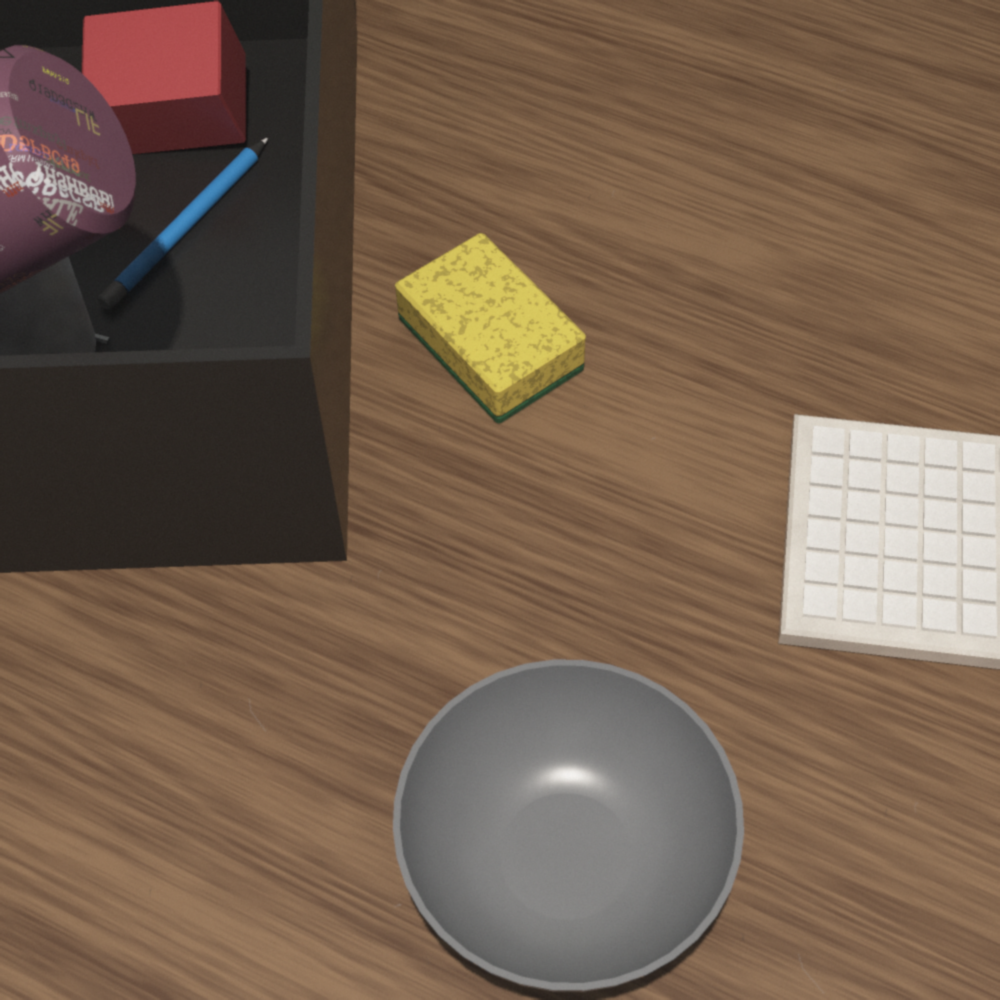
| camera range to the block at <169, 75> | 38.2 inches |
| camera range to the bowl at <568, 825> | 31.3 inches |
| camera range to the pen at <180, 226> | 38.6 inches |
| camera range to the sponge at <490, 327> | 36.0 inches |
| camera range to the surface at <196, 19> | 38.5 inches |
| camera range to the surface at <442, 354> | 36.6 inches |
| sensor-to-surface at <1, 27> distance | 41.7 inches |
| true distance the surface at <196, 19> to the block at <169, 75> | 1.5 inches |
